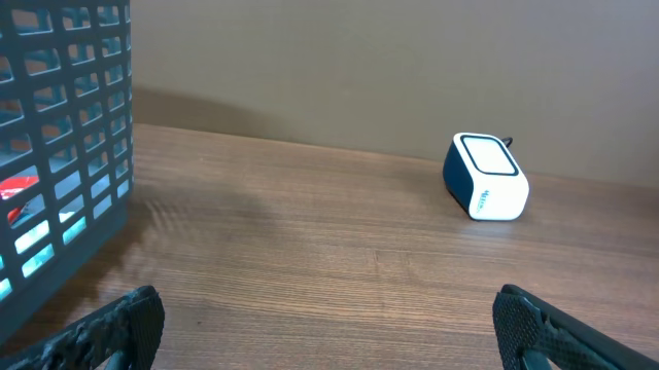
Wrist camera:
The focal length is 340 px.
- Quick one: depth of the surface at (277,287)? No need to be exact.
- It's 32 centimeters away.
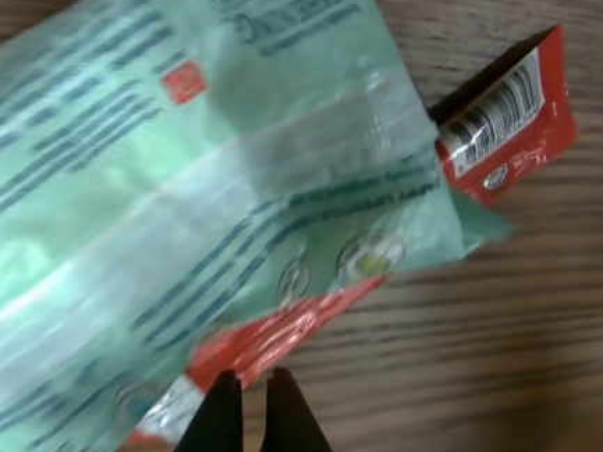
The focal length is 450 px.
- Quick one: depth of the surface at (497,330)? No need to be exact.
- It's 18 centimeters away.
